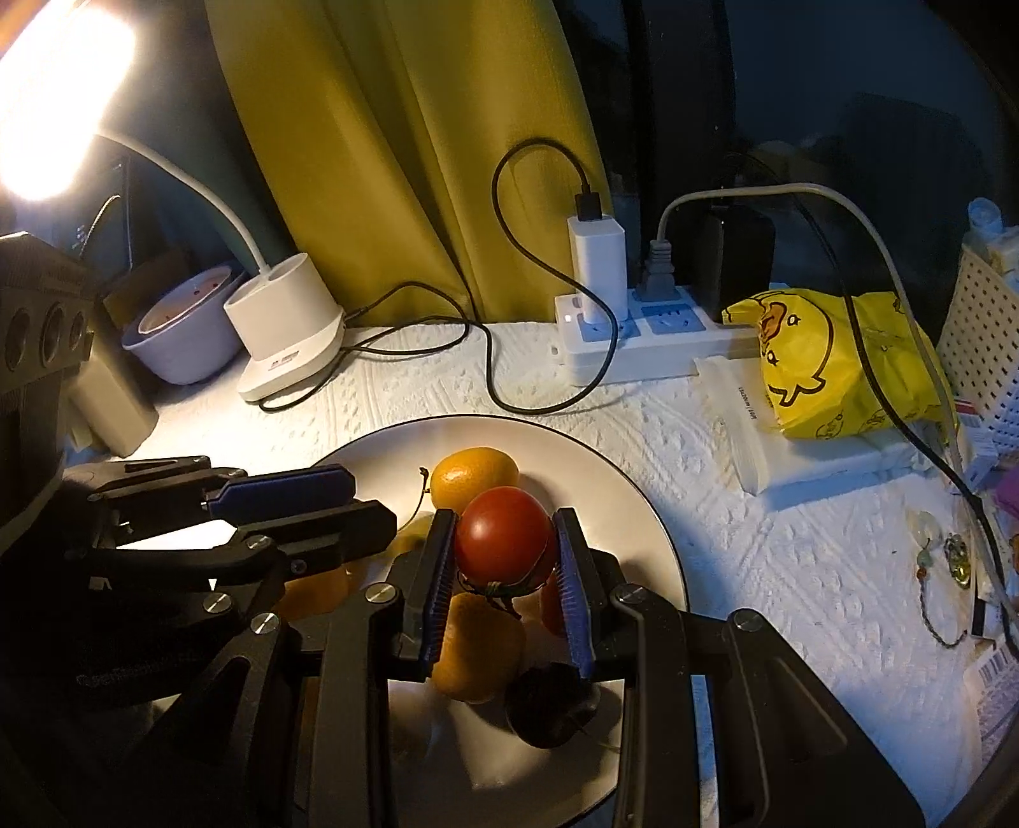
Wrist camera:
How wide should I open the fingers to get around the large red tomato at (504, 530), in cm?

2.8cm, roughly.

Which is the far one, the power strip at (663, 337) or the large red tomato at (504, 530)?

the power strip

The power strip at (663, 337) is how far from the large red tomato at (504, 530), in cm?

15.6cm

